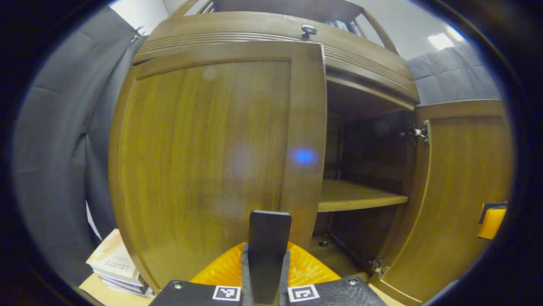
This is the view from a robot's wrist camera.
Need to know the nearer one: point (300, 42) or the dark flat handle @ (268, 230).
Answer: the dark flat handle @ (268, 230)
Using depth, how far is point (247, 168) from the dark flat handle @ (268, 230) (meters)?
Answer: roughly 0.068 meters
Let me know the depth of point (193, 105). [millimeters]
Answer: roughly 163 millimeters
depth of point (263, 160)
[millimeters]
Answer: roughly 157 millimeters
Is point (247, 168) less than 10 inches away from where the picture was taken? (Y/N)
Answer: Y
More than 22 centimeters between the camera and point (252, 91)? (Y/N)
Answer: N
